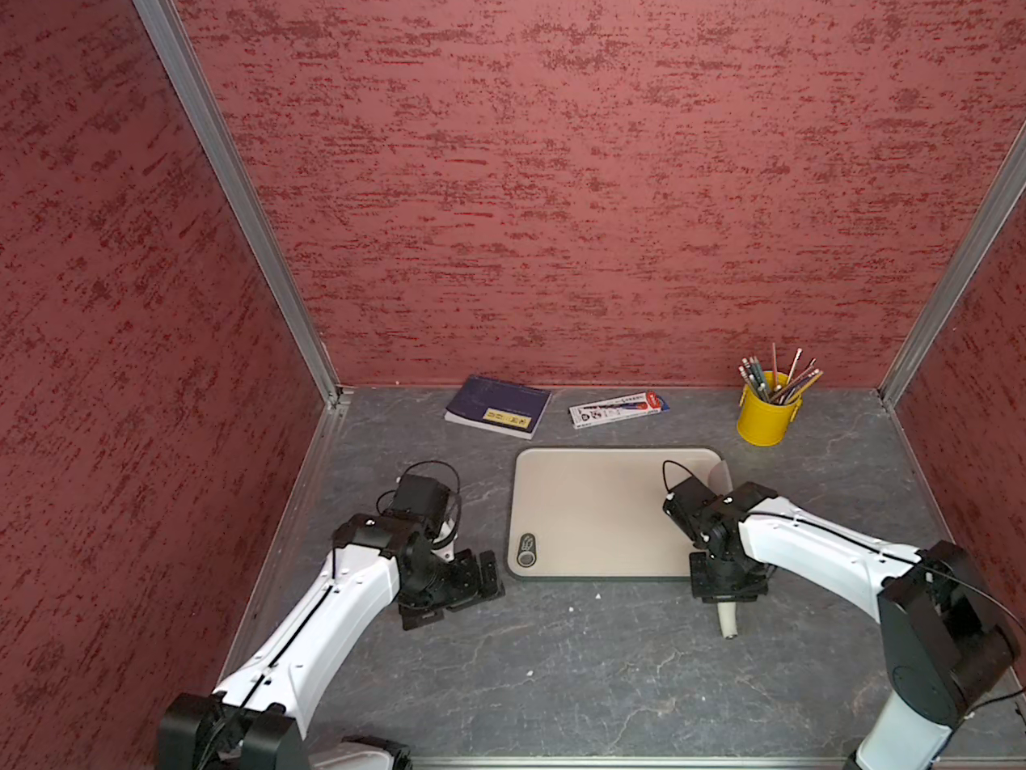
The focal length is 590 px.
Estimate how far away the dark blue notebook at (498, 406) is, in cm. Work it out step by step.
Edge pixels: (457, 395), (540, 416)
Physical span ≈ 17.8 cm
Span in pixels = √((540 − 457)² + (416 − 395)²) = 86 px
Depth = focal length × physical span ÷ span in pixels = 590 × 17.8 ÷ 86 = 122.1 cm
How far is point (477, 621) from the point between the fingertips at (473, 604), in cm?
10.2
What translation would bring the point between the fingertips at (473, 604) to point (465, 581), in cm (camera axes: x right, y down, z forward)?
0.7, -5.3, -8.8
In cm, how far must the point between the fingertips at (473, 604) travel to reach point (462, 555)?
10.9
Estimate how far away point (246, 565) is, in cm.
97.3
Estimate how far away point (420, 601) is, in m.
0.694
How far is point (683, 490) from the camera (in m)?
0.763
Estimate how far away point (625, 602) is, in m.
0.940
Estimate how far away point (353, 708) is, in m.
0.835
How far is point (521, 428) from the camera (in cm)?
114.7
